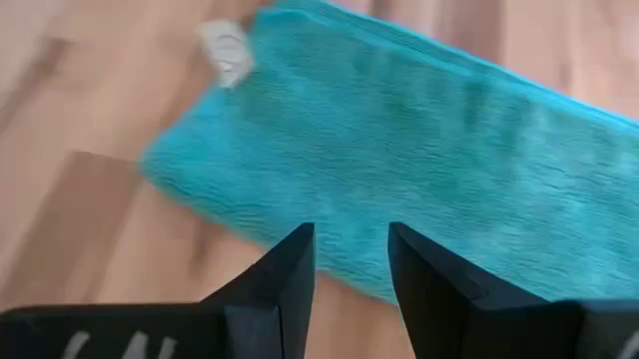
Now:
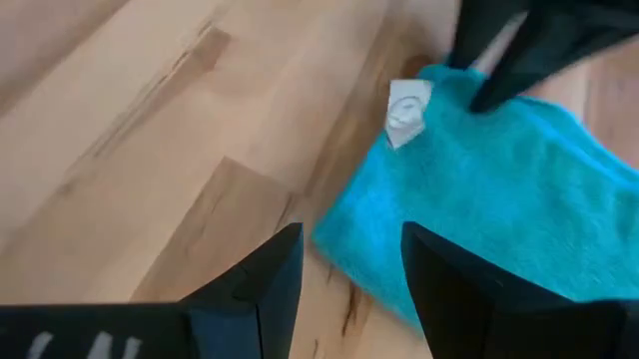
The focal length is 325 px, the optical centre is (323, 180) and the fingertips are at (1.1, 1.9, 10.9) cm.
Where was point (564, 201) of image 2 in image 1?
[407, 105]
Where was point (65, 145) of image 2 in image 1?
out of view
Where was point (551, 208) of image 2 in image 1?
[394, 114]
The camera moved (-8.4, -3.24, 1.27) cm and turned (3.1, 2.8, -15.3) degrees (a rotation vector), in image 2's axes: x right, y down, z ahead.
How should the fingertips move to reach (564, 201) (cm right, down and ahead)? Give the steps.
In image 1: (407, 105)
Lens distortion: small
With the camera's turn undone = (407, 105) rotated by (-3.1, -2.8, 15.3) degrees = (404, 146)
Shift in x = 404 - 564 = -160 px
Pixels from centre = 404 - 323 = 81 px
Depth = (focal length * move right - pixels from centre * move ahead) / shift = (325 * (-8.4) - 81 * 1.27) / (-160) = (-2730 - 102.87) / (-160) = -2832.87 / (-160) = 17.7 cm
Right of the camera ~ 13.3 cm
Down from the camera ~ 1.2 cm
Offset = (right, down, depth) - fingertips = (13.3, 1.2, 17.7) - (1.1, 1.9, 10.9) = (12.2, -0.7, 6.8) cm
Between the fingers? no
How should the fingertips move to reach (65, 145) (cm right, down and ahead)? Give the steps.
In image 1: out of view, so can't triangulate
Estimated depth ~ 13.7 cm
Right of the camera = (x - centre x) * depth / focal length = (65 - 323) * 13.7 / 325 = -10.9 cm
Down from the camera = (y - centre y) * depth / focal length = (145 - 180) * 13.7 / 325 = -1.5 cm
Offset = (right, down, depth) - fingertips = (-10.9, -1.5, 13.7) - (1.1, 1.9, 10.9) = (-12.0, -3.4, 2.8) cm
Between the fingers? no
